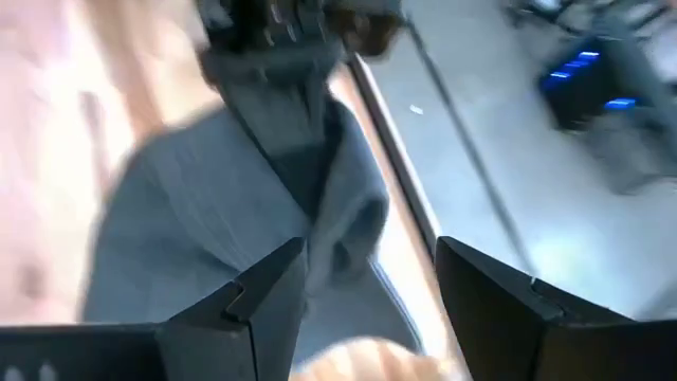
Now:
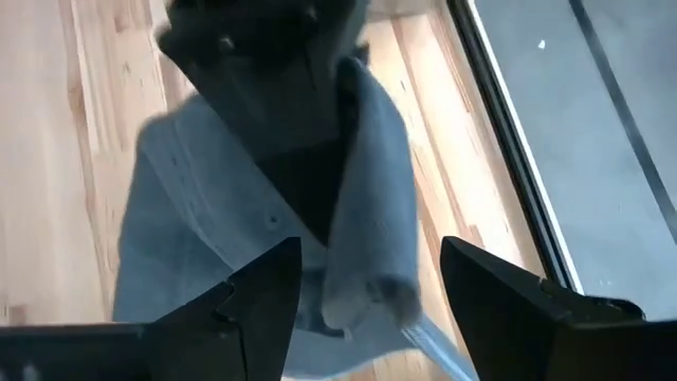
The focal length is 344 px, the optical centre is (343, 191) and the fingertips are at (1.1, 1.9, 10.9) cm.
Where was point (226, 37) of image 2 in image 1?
[262, 72]
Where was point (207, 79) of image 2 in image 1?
[241, 95]
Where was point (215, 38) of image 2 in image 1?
[254, 71]
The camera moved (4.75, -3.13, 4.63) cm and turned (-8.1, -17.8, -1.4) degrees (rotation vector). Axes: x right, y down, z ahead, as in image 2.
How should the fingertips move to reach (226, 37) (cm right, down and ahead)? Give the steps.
Match in image 1: (262, 72)
Lens distortion: small
Corrected for the turn = (262, 72) rotated by (8.1, 17.8, 1.4) degrees = (373, 17)
Shift in x = 373 - 226 = 147 px
Pixels from centre = 373 - 343 = 30 px
Depth = (focal length * move right - pixels from centre * move ahead) / shift = (344 * 4.75 - 30 * 4.63) / 147 = (1634 - 138.9) / 147 = 1495.1 / 147 = 10.2 cm
Right of the camera = (x - centre x) * depth / focal length = (226 - 343) * 10.2 / 344 = -3.5 cm
Down from the camera = (y - centre y) * depth / focal length = (37 - 191) * 10.2 / 344 = -4.6 cm
Offset = (right, down, depth) - fingertips = (-3.5, -4.6, 10.2) - (1.1, 1.9, 10.9) = (-4.6, -6.5, -0.7) cm
Would closing now pinch that exact spot? no
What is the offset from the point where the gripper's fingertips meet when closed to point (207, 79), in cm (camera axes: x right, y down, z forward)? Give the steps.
Match in image 1: (241, 95)
Lens distortion: small
Corrected for the turn = (241, 95) rotated by (8.1, 17.8, 1.4) degrees = (352, 44)
Shift in x = 352 - 207 = 145 px
Pixels from centre = 352 - 343 = 9 px
Depth = (focal length * move right - pixels from centre * move ahead) / shift = (344 * 4.75 - 9 * 4.63) / 145 = (1634 - 41.67) / 145 = 1592.33 / 145 = 11.0 cm
Right of the camera = (x - centre x) * depth / focal length = (207 - 343) * 11.0 / 344 = -4.3 cm
Down from the camera = (y - centre y) * depth / focal length = (79 - 191) * 11.0 / 344 = -3.6 cm
Offset = (right, down, depth) - fingertips = (-4.3, -3.6, 11.0) - (1.1, 1.9, 10.9) = (-5.4, -5.5, 0.1) cm
Would closing now pinch that exact spot? no
